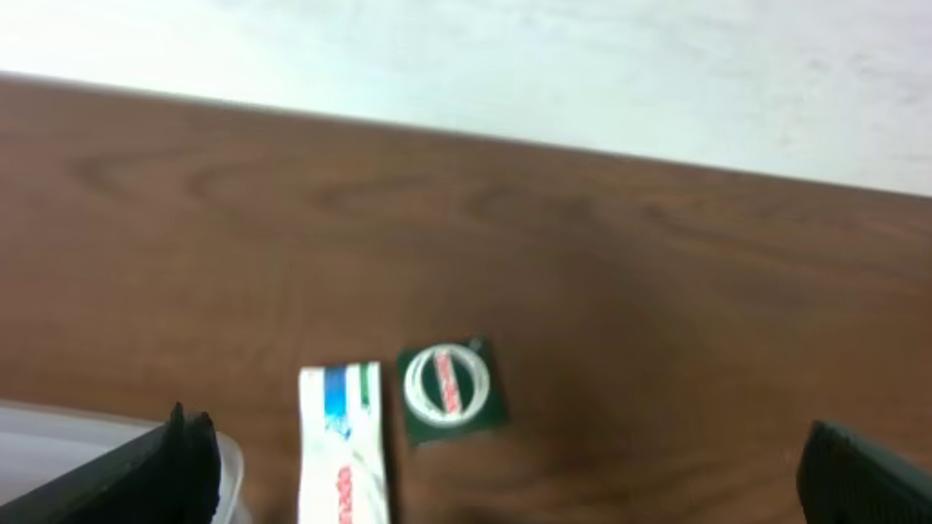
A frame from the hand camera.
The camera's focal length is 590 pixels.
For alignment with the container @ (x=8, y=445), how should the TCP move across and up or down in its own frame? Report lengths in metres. You'd move 0.311 m to the left and 0.189 m down.
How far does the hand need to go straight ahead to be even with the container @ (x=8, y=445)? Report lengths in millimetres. Around 204 mm forward.
